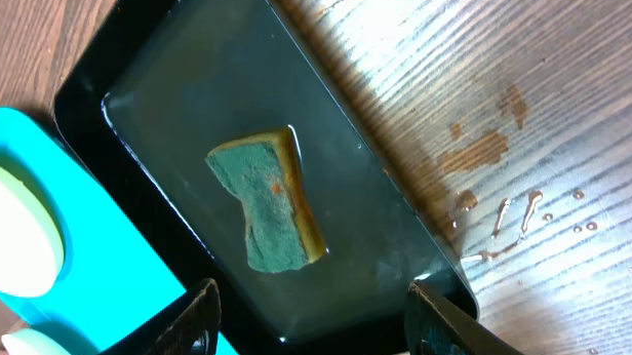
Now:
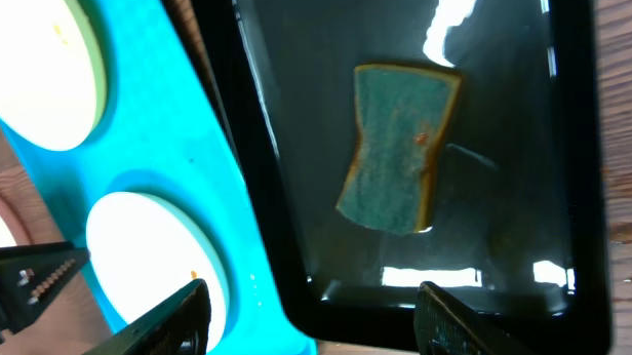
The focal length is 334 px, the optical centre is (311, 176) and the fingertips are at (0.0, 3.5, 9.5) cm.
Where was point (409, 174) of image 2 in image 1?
[283, 218]
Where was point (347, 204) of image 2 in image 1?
[252, 259]
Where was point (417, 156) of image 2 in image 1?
[282, 201]
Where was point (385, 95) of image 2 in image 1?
[232, 167]
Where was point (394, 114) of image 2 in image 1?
[243, 179]
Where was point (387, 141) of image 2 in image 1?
[249, 201]
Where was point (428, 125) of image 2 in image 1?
[274, 177]
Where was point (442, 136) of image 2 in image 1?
[295, 179]
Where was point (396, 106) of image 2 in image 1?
[242, 172]
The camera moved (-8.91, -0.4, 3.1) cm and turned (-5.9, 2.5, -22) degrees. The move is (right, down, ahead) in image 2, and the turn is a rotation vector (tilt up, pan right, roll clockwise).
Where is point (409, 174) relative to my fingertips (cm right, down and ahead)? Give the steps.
In image 1: (283, 218)
Lens distortion: small
With the camera's turn undone = (283, 218) rotated by (5.9, -2.5, 22) degrees = (262, 168)
Shift in x = 262 - 409 = -147 px
Pixels from centre = 262 - 311 = -49 px
Depth = (focal length × move right - pixels from centre × move ahead) / shift = (334 × (-8.91) - (-49) × 3.1) / (-147) = (-2975.94 - (-151.9)) / (-147) = -2824.04 / (-147) = 19.2 cm
Right of the camera = (x - centre x) × depth / focal length = (409 - 311) × 19.2 / 334 = 5.6 cm
Down from the camera = (y - centre y) × depth / focal length = (174 - 176) × 19.2 / 334 = -0.1 cm
From the fingertips = (right, down, depth) - fingertips = (5.6, -0.1, 19.2) - (0.0, 3.5, 9.5) = (5.6, -3.6, 9.7) cm
Between the fingers? no
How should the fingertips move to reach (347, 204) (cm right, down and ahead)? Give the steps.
In image 1: (252, 259)
Lens distortion: small
With the camera's turn undone = (252, 259) rotated by (5.9, -2.5, 22) degrees = (218, 194)
Shift in x = 218 - 347 = -129 px
Pixels from centre = 218 - 311 = -93 px
Depth = (focal length × move right - pixels from centre × move ahead) / shift = (334 × (-8.91) - (-93) × 3.1) / (-129) = (-2975.94 - (-288.3)) / (-129) = -2687.64 / (-129) = 20.8 cm
Right of the camera = (x - centre x) × depth / focal length = (347 - 311) × 20.8 / 334 = 2.2 cm
Down from the camera = (y - centre y) × depth / focal length = (204 - 176) × 20.8 / 334 = 1.7 cm
From the fingertips = (right, down, depth) - fingertips = (2.2, 1.7, 20.8) - (0.0, 3.5, 9.5) = (2.2, -1.8, 11.3) cm
Between the fingers? no
